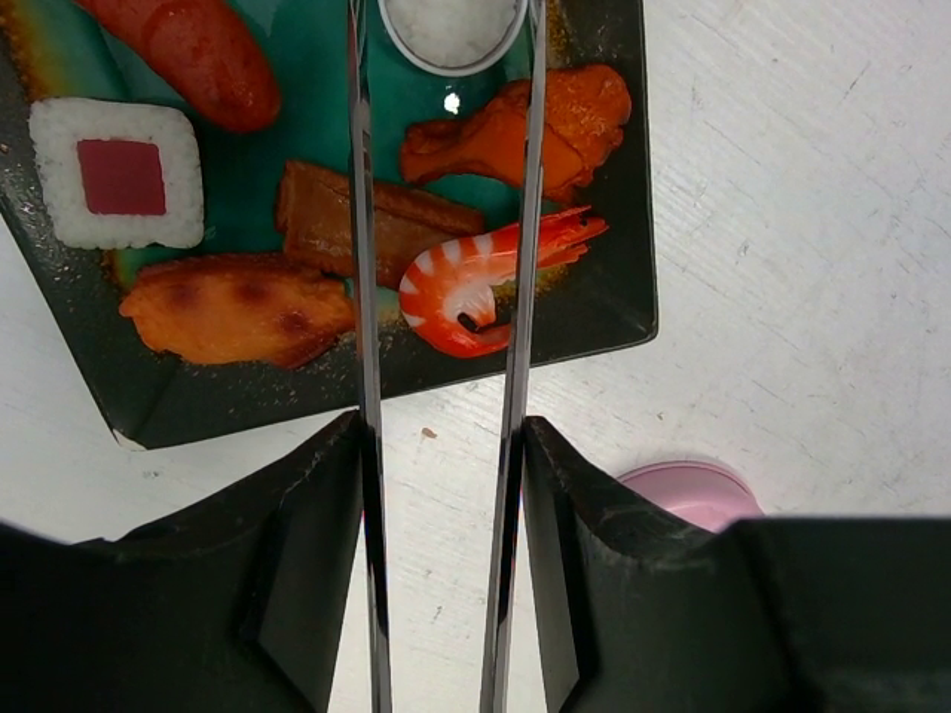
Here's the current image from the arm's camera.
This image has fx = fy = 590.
For the fingers to line up with the red sausage, the hand should shift 2.7 in to the left.
Distance from the fingertips to the shrimp at (448, 282): 2.4 in.
